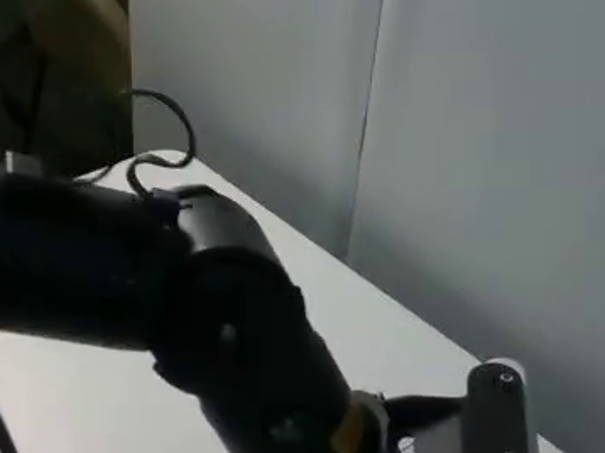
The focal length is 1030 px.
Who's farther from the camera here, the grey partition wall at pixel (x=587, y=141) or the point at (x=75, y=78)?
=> The point at (x=75, y=78)
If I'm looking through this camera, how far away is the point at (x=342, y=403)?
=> 39.1 cm
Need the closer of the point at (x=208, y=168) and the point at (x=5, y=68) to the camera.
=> The point at (x=208, y=168)
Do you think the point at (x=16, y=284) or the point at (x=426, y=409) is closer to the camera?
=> The point at (x=16, y=284)
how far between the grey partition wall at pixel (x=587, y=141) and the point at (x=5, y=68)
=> 226.4 cm
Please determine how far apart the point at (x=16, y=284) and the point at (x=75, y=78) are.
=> 193.6 cm
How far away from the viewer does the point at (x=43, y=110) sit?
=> 280.2 cm
